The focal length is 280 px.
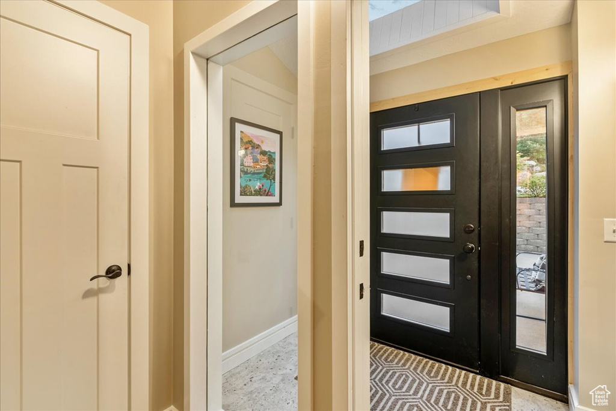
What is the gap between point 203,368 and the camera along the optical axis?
151 centimetres

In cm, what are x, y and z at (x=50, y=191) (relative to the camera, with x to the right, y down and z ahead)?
(-106, -6, 115)

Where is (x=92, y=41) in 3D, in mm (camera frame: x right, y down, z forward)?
(-967, -735, 1256)

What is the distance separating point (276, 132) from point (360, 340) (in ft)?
3.65

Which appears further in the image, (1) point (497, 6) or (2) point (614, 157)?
(1) point (497, 6)

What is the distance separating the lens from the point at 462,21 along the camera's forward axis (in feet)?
6.32

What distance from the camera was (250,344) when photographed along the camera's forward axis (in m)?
1.83

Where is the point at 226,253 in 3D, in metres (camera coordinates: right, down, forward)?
(-0.49, 0.29, 1.68)

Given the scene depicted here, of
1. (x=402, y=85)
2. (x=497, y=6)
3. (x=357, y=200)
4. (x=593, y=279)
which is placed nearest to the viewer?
(x=357, y=200)

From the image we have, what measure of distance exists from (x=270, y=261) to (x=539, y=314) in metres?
1.80

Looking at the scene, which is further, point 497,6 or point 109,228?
point 497,6

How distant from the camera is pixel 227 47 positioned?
1.39 meters

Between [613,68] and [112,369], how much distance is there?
2.88m

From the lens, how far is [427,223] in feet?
7.36

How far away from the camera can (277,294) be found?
1.78 meters

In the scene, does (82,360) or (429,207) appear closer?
(82,360)

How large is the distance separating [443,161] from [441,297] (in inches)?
41.6

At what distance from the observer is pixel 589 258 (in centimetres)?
150

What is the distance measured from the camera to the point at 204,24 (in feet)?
4.56

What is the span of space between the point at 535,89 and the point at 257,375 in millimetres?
2567

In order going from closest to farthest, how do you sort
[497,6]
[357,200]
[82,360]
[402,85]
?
[357,200] < [82,360] < [497,6] < [402,85]

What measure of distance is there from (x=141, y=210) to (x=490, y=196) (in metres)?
2.20

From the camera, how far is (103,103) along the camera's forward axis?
129 cm
